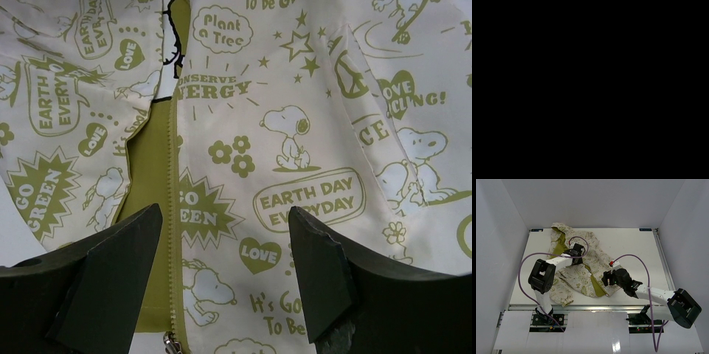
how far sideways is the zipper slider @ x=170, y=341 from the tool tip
left: 40mm
